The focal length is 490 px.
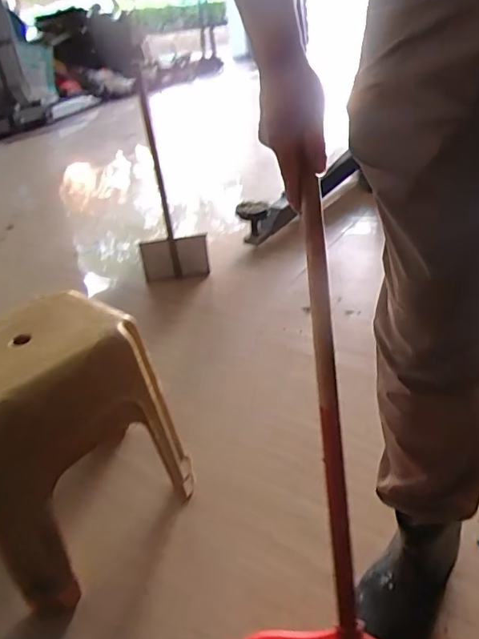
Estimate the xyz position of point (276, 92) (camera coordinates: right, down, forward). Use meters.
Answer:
(0.038, -0.231, 0.498)

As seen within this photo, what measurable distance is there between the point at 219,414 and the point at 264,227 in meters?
0.851

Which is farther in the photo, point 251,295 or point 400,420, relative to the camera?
point 251,295

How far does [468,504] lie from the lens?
601 millimetres

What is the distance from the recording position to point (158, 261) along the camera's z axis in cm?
155.7

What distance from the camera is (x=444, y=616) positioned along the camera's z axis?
2.199 feet

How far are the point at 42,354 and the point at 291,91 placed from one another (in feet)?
1.467

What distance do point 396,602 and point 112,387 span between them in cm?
47.5

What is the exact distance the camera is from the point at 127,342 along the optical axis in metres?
0.689

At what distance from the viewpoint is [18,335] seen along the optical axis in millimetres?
689

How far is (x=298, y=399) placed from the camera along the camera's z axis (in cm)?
115.0

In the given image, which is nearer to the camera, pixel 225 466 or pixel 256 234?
pixel 225 466

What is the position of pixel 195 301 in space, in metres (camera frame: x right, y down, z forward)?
(-0.130, -0.054, 1.465)

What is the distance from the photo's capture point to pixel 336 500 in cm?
50.9

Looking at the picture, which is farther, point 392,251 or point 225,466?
point 225,466

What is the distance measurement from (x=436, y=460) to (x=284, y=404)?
55.7cm

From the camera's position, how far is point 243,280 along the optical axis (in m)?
1.572

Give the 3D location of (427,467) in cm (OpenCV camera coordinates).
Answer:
(22.9, 18.0, 59.7)

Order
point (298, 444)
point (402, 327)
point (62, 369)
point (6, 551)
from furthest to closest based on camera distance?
point (298, 444)
point (62, 369)
point (6, 551)
point (402, 327)

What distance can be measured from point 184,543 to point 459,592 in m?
0.421

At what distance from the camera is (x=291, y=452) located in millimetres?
1031

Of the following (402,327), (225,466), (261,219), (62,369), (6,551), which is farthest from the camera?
(261,219)

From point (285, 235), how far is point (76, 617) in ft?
4.483
